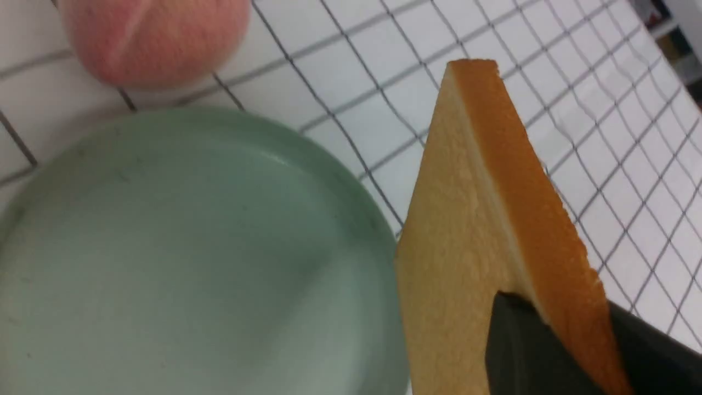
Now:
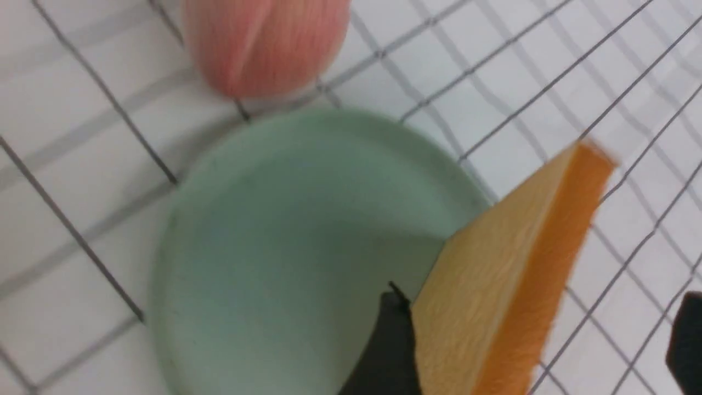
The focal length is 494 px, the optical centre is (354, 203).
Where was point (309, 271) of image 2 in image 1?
[186, 281]
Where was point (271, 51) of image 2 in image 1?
[158, 39]
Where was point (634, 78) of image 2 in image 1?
[534, 112]
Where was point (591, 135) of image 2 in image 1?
hidden
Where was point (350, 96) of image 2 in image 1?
[249, 97]
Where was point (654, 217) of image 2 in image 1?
hidden
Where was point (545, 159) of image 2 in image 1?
hidden
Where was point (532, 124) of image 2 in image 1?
hidden
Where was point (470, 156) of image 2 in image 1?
[373, 173]
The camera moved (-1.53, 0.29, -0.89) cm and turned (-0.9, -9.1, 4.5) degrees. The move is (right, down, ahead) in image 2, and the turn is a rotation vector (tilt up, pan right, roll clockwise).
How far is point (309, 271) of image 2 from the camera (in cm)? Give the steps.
Match in image 1: (186, 281)
Lens distortion: small
Without the rotation = (186, 281) rotated by (0.9, 9.1, -4.5) degrees = (276, 280)
Parallax in x = 276 − 309 = -33 px
Pixels from centre = 276 − 354 = -78 px
Depth = (focal length × move right − pixels from centre × move ahead) ÷ parallax = (494 × (-1.53) − (-78) × (-0.89)) ÷ (-33) = (-755.82 − 69.42) ÷ (-33) = -825.24 ÷ (-33) = 25.0 cm
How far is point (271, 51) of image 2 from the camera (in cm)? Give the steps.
Match in image 1: (158, 39)
Lens distortion: small
Without the rotation = (158, 39) rotated by (0.9, 9.1, -4.5) degrees = (232, 51)
Parallax in x = 232 − 271 = -39 px
Pixels from centre = 232 − 354 = -122 px
Depth = (focal length × move right − pixels from centre × move ahead) ÷ parallax = (494 × (-1.53) − (-122) × (-0.89)) ÷ (-39) = (-755.82 − 108.58) ÷ (-39) = -864.4 ÷ (-39) = 22.2 cm
